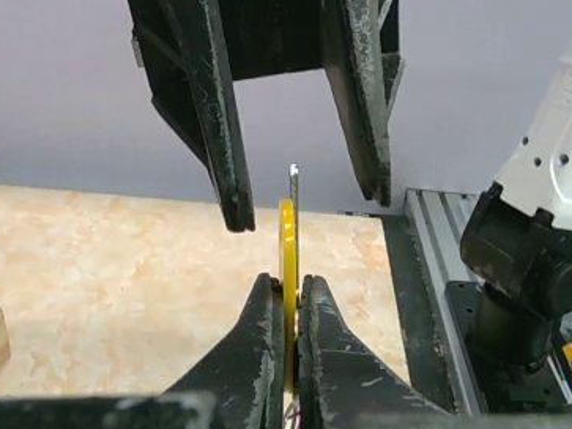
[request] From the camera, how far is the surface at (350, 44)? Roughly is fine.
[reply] It's 0.13 metres away.
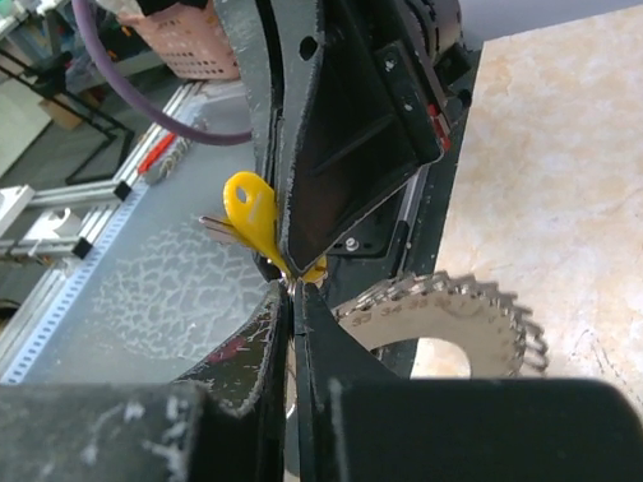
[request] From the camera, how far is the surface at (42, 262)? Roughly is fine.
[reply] It's 0.79 metres away.
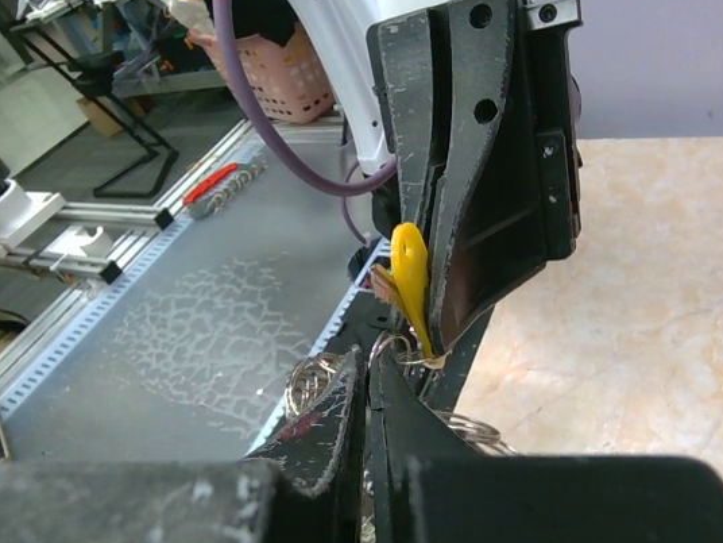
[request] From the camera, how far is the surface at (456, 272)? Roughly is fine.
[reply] It's 0.16 metres away.
